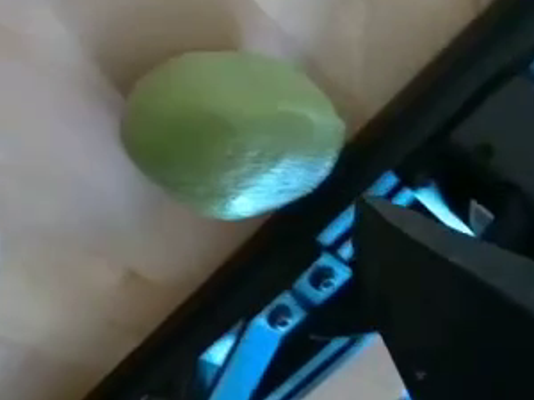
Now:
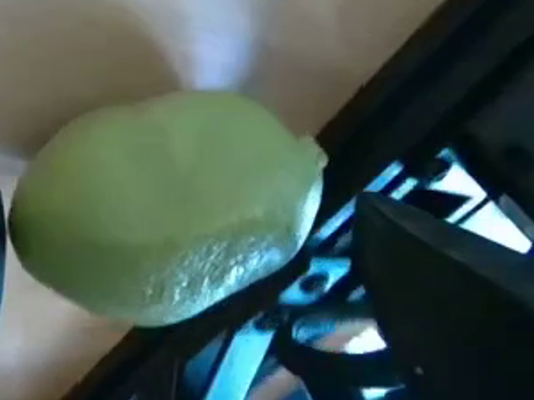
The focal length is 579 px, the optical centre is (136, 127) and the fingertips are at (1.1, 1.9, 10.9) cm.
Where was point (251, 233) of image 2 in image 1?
[300, 139]
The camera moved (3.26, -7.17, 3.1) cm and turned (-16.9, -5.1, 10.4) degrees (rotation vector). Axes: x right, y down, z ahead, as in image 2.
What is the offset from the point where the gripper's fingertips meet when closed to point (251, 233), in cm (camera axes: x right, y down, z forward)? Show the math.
Same point in image 1: (300, 139)
Lens distortion: small
With the camera's turn undone = (300, 139) rotated by (16.9, 5.1, -10.4) degrees = (350, -75)
Shift in y = -75 - 233 = -308 px
Pixels from centre = -75 - 127 = -202 px
Depth = (focal length * move down - pixels from centre * move ahead) / shift = (579 * (-7.17) - (-202) * 3.1) / (-308) = (-4151.43 - (-626.2)) / (-308) = -3525.23 / (-308) = 11.4 cm
Right of the camera = (x - centre x) * depth / focal length = (251 - 136) * 11.4 / 579 = 2.3 cm
Down from the camera = (y - centre y) * depth / focal length = (233 - 127) * 11.4 / 579 = 2.1 cm
From the fingertips = (right, down, depth) - fingertips = (2.3, 2.1, 11.4) - (1.1, 1.9, 10.9) = (1.2, 0.2, 0.5) cm
Between the fingers? yes
